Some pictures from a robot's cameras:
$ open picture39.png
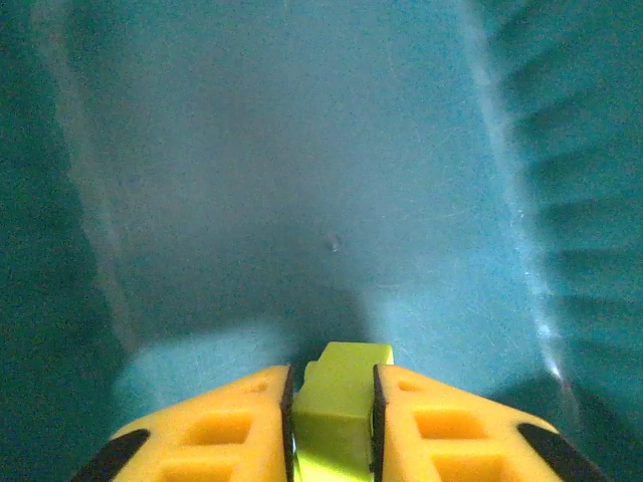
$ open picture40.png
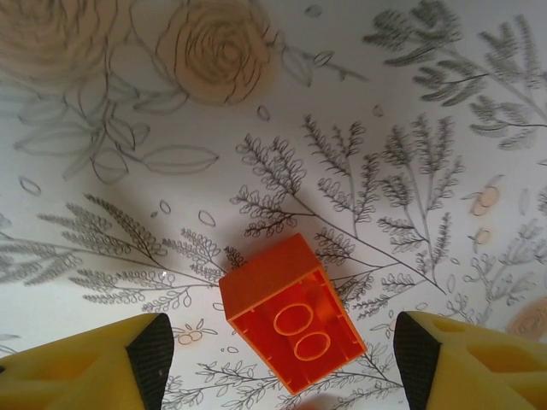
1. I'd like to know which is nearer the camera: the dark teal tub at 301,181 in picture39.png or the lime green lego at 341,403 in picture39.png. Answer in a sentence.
Between the dark teal tub at 301,181 in picture39.png and the lime green lego at 341,403 in picture39.png, the one that comes first in depth is the lime green lego.
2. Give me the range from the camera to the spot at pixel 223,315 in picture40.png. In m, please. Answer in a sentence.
The distance from the camera to the spot at pixel 223,315 in picture40.png is 0.124 meters.
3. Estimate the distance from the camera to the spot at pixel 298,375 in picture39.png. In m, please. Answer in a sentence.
The spot at pixel 298,375 in picture39.png sits 0.120 meters from the camera.
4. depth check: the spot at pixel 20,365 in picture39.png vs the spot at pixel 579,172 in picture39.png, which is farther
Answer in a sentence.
Between the spot at pixel 20,365 in picture39.png and the spot at pixel 579,172 in picture39.png, the one lying at greater depth is the spot at pixel 579,172 in picture39.png.
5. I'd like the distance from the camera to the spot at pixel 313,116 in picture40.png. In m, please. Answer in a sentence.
Relative to the camera, the spot at pixel 313,116 in picture40.png sits at a depth of 0.101 meters.
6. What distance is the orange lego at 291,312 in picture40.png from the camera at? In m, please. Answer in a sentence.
By my estimate, the orange lego at 291,312 in picture40.png is 0.105 meters from the camera.
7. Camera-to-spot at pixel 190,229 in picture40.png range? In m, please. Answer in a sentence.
The spot at pixel 190,229 in picture40.png sits 0.105 meters from the camera.
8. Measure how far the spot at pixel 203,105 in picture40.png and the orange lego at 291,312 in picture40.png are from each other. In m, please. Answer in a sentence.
Taking depth into account, the spot at pixel 203,105 in picture40.png and the orange lego at 291,312 in picture40.png are 0.067 meters apart.
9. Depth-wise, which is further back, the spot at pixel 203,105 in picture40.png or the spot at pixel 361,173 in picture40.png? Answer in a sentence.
Given the spot at pixel 203,105 in picture40.png and the spot at pixel 361,173 in picture40.png, the farther one from the lens is the spot at pixel 361,173 in picture40.png.
